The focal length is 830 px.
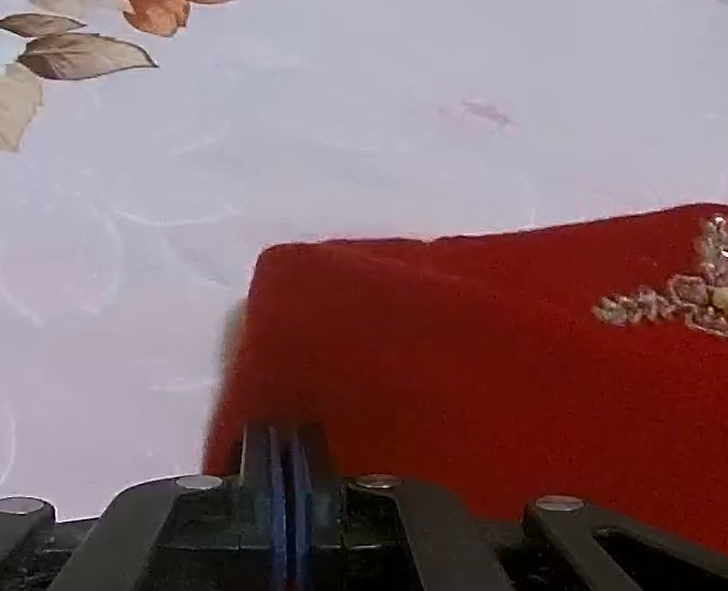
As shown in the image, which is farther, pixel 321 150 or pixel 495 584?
pixel 321 150

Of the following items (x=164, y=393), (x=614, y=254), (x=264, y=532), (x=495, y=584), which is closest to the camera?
(x=495, y=584)

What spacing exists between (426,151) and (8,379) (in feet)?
0.45

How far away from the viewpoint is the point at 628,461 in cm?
15.5

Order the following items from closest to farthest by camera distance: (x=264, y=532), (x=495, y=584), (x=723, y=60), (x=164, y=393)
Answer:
1. (x=495, y=584)
2. (x=264, y=532)
3. (x=164, y=393)
4. (x=723, y=60)

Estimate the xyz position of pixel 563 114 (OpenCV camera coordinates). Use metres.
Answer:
(0.068, -0.060, 0.270)

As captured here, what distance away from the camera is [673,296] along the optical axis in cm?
20.6

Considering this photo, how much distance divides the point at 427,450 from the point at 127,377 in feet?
0.22

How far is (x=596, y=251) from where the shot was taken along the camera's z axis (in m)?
0.21

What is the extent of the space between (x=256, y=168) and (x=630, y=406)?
122 mm

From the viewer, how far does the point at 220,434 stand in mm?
159

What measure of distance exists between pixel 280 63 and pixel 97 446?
0.504 feet

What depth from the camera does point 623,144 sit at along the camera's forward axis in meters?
0.26

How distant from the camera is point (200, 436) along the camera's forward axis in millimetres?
167

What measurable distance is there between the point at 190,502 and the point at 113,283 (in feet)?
0.33

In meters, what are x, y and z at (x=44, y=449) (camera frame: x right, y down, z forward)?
(-0.064, 0.032, 0.157)

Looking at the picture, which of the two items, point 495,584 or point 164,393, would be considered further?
point 164,393

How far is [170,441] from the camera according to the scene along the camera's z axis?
16.4cm

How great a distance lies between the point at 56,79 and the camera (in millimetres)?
244

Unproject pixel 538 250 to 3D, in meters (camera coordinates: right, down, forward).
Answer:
(0.046, -0.011, 0.212)

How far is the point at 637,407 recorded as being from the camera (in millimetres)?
163

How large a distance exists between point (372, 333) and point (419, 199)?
0.08 m

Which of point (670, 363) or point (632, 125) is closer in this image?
point (670, 363)
